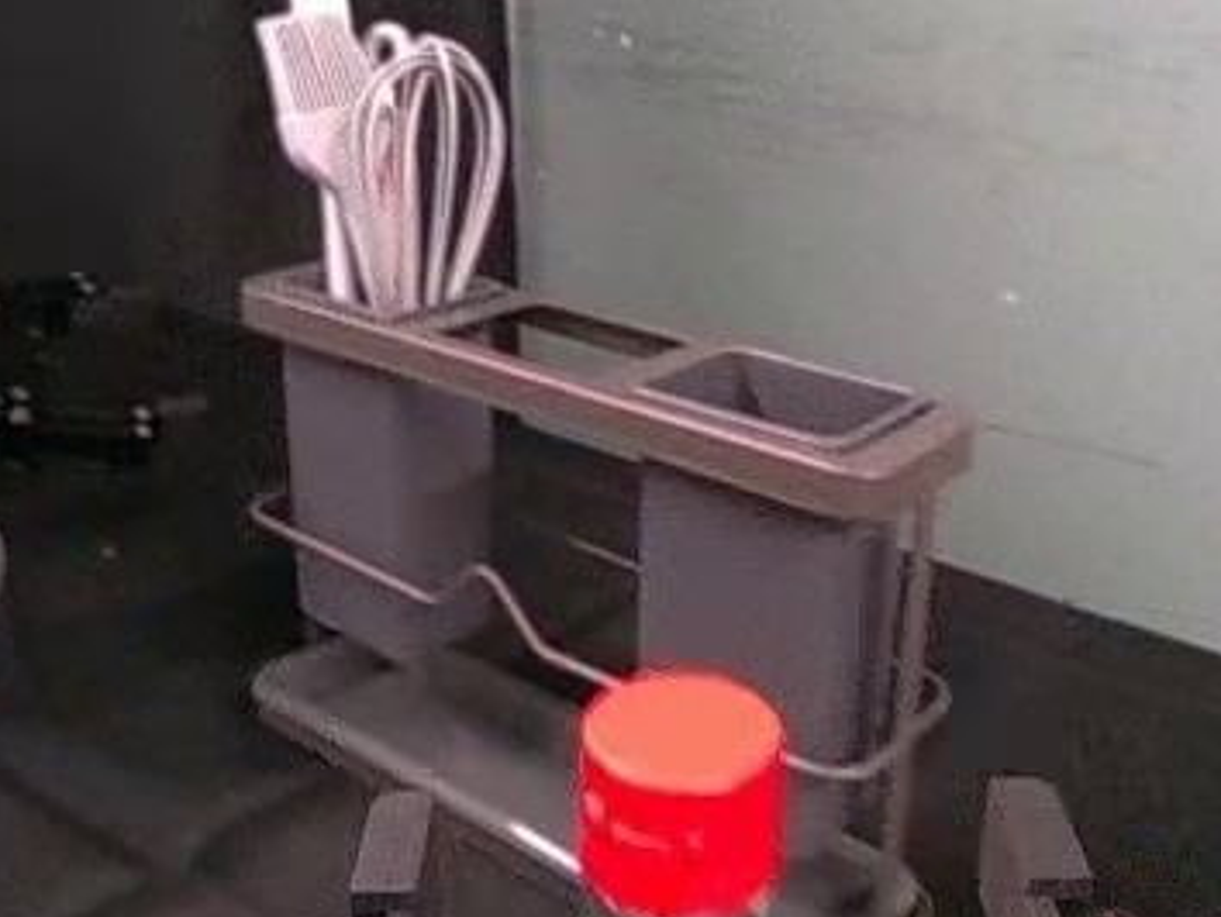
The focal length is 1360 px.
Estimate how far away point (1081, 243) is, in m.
0.836
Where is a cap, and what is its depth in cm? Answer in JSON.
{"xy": [677, 742], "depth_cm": 18.9}
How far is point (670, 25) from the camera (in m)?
0.984
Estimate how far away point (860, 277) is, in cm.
93.7
